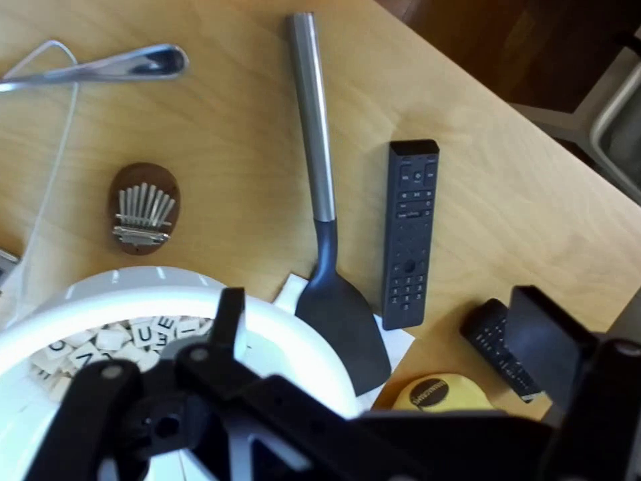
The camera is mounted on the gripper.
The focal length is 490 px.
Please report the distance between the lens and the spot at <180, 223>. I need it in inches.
15.6
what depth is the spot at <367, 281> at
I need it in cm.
48.8
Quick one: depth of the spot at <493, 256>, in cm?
53.6
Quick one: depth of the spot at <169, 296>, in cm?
24.2
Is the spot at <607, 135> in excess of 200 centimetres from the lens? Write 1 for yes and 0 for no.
0
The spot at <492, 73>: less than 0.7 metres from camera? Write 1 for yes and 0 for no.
0
